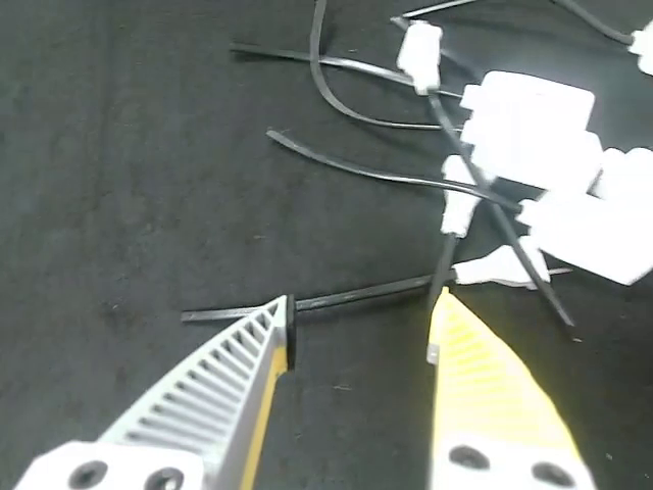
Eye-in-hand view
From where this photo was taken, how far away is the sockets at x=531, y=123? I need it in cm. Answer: 21.8 centimetres.
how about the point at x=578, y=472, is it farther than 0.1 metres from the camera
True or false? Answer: False.
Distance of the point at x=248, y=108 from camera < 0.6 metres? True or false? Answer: True.
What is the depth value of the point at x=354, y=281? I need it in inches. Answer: 8.7 inches.
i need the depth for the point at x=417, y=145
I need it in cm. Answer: 24.1 centimetres.
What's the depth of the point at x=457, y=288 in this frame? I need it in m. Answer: 0.220 metres.
